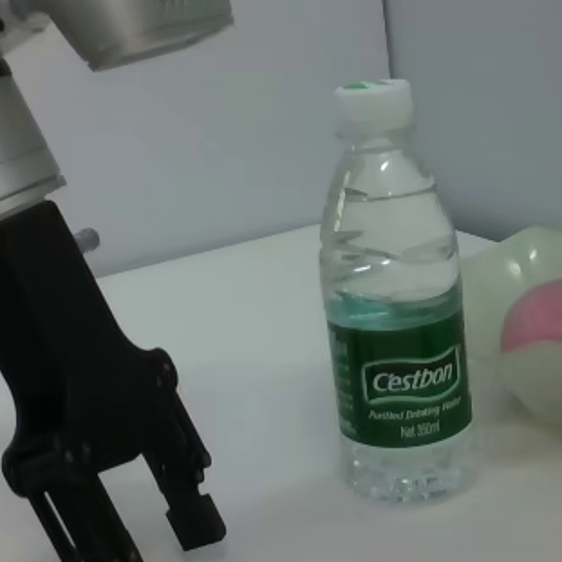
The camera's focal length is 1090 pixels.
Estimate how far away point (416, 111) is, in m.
0.936
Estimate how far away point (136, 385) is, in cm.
40.2
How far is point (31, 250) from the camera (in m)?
0.373
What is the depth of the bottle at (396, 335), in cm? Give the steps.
Real span ≈ 17.7 cm
Opposite edges: (369, 83), (415, 499)
Span in the image = √((415 − 369)² + (499 − 83)²) = 419 px
Distance = focal length × real span / span in the image = 1090 × 17.7 / 419 = 46.0 cm
